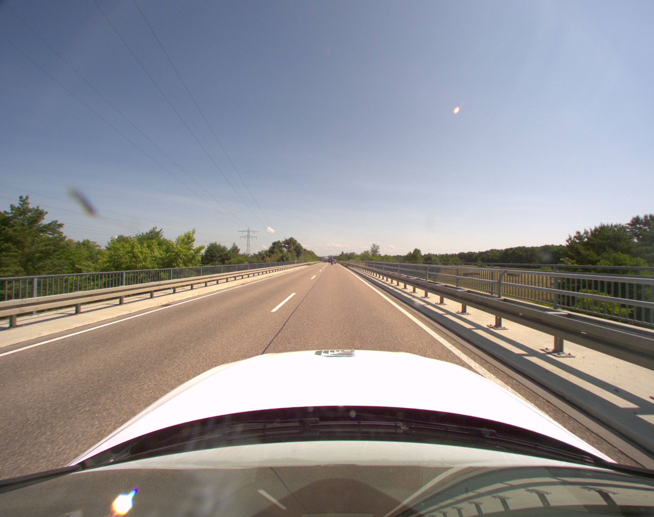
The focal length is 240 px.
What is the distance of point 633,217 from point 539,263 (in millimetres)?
60184

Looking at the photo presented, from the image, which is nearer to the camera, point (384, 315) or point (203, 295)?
point (384, 315)

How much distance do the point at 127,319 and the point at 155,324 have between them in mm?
1221

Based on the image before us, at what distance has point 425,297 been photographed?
881cm

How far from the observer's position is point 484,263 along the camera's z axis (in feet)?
31.7

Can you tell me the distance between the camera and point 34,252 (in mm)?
25677

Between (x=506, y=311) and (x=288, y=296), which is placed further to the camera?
(x=288, y=296)

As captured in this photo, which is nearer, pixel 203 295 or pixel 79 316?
pixel 79 316

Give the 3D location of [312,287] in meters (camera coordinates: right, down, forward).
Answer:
(-1.04, 1.59, 13.17)

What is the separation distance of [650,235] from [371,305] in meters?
57.9

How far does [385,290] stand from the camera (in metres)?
11.2

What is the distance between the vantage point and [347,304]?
8.06 meters

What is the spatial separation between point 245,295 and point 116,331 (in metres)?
5.17

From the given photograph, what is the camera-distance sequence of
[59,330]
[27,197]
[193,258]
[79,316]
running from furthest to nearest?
[27,197] > [193,258] > [79,316] > [59,330]

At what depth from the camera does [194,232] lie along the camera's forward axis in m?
19.8

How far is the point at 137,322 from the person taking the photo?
6128mm

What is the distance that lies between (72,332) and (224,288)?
7.91 metres

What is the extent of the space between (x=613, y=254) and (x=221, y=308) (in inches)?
1872

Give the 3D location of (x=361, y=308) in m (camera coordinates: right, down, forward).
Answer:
(0.92, 1.54, 7.47)

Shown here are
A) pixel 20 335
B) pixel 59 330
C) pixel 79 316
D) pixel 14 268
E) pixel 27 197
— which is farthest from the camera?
pixel 27 197

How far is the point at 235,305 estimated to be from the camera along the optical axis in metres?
8.26

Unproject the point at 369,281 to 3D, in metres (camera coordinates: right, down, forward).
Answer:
(2.43, 1.56, 15.82)

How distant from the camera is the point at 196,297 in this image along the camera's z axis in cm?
1016
